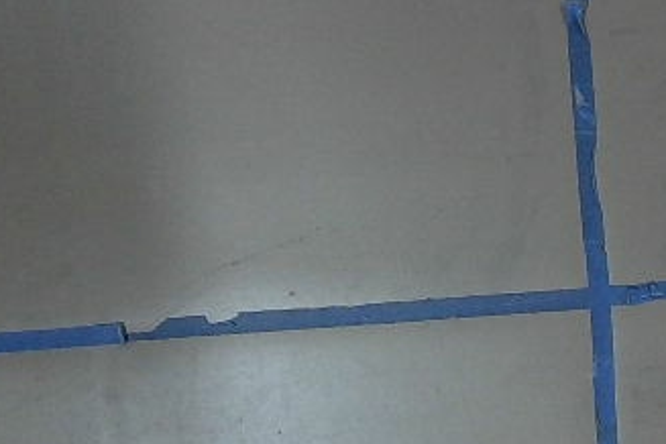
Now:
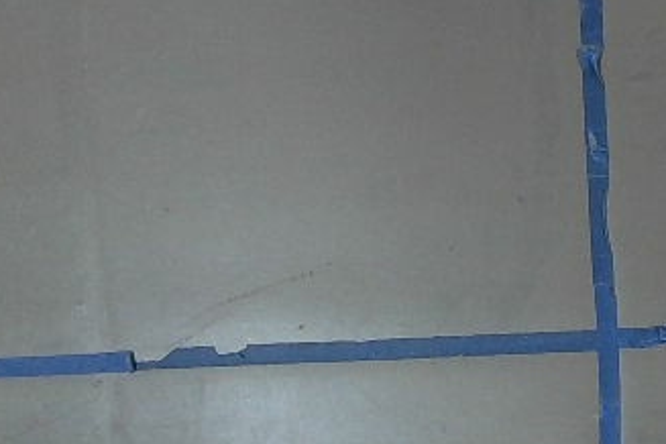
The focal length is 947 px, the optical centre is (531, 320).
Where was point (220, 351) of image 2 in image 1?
[212, 320]
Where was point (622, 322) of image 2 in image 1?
[613, 280]
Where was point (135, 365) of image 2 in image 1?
[127, 337]
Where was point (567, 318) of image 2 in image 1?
[557, 277]
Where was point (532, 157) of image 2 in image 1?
[519, 116]
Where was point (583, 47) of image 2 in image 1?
[567, 2]
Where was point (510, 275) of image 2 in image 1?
[500, 235]
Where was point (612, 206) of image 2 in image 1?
[600, 163]
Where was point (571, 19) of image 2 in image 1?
out of view
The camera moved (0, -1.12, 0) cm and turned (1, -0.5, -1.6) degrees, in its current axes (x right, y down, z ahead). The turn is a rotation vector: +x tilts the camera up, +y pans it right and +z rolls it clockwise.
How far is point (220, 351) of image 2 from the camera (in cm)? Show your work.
In image 1: (212, 320)
Lens distortion: small
Without the rotation = (212, 320) rotated by (-1, 0.5, 1.6) degrees = (221, 328)
Parallax in y = 328 - 351 = -23 px
Pixels from centre = 328 - 320 = 8 px
Depth = (focal length * move down - pixels from centre * move ahead) / parallax = (947 * (-1.12) - 8 * 0) / (-23) = (-1060.64 - 0) / (-23) = -1060.64 / (-23) = 46.1 cm
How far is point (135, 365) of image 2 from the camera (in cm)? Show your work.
In image 1: (127, 337)
Lens distortion: small
Without the rotation = (127, 337) rotated by (-1, 0.5, 1.6) degrees = (136, 342)
Parallax in y = 342 - 365 = -23 px
Pixels from centre = 342 - 320 = 22 px
Depth = (focal length * move down - pixels from centre * move ahead) / parallax = (947 * (-1.12) - 22 * 0) / (-23) = (-1060.64 - 0) / (-23) = -1060.64 / (-23) = 46.1 cm
